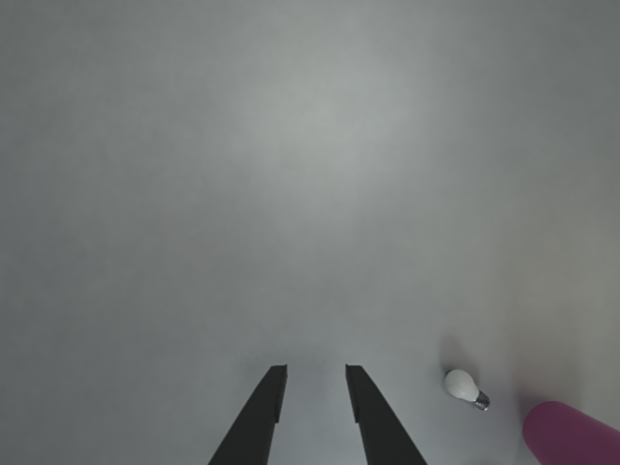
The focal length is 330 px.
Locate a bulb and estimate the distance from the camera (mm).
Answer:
(466, 388), 245 mm

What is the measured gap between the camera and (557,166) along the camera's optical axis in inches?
10.33

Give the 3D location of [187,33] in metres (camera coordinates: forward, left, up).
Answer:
(0.261, 0.097, 0.158)

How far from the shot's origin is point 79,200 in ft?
0.862

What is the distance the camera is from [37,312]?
0.866 feet

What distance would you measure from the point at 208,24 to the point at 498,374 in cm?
36.3

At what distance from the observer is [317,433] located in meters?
0.265

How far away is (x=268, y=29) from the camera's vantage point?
0.261 metres

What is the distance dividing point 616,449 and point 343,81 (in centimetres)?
30.3

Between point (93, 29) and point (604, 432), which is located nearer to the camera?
point (604, 432)

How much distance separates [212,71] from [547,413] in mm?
372

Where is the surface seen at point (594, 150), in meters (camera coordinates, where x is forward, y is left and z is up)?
(0.262, -0.227, 0.065)

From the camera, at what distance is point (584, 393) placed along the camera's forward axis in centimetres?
26.5

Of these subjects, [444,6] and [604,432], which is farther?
[444,6]

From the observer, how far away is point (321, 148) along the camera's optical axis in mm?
262

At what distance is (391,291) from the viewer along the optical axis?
26.4cm

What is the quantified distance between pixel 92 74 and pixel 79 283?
167 millimetres
